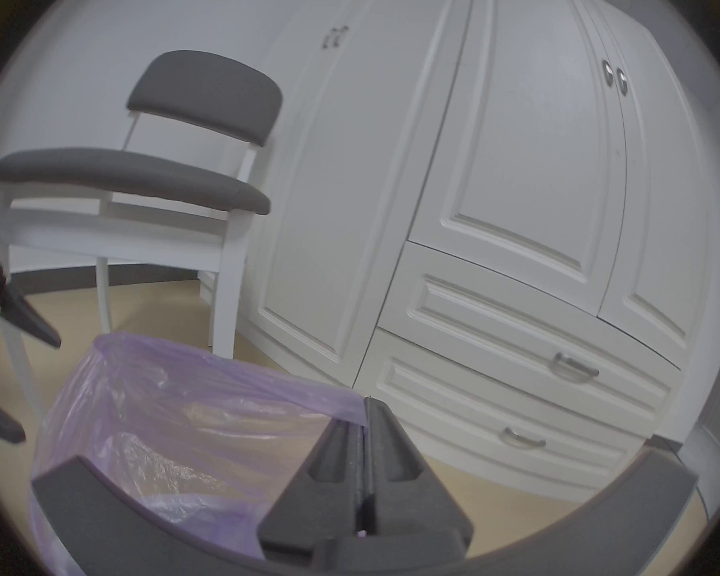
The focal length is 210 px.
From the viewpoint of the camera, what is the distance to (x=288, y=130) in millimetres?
500

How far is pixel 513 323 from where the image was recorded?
316mm

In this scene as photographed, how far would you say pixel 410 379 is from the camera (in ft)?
1.349

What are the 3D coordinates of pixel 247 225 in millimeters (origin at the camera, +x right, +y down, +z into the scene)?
(-114, -64, 191)

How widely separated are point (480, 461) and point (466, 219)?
0.538m

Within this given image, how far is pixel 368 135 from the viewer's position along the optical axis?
1.331 feet

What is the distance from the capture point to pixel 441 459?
39.4cm

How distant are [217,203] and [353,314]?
1.143 feet

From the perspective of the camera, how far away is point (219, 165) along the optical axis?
25.95 inches

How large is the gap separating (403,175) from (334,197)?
16.1 centimetres

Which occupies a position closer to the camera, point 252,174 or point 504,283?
point 504,283

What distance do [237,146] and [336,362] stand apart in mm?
818

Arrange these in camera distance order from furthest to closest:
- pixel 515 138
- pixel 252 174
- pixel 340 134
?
1. pixel 252 174
2. pixel 340 134
3. pixel 515 138

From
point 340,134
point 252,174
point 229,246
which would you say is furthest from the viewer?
point 252,174

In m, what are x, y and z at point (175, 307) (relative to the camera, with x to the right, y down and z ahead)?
(-0.721, 0.070, 0.641)

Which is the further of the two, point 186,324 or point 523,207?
point 186,324

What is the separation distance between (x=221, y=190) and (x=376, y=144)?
1.225 feet

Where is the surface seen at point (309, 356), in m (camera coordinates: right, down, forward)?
(-0.133, 0.181, 0.520)

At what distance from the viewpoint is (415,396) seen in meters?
0.411

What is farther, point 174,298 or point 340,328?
point 174,298

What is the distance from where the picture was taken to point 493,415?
33.8 cm

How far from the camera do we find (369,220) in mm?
423

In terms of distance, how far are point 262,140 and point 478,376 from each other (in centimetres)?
73.1
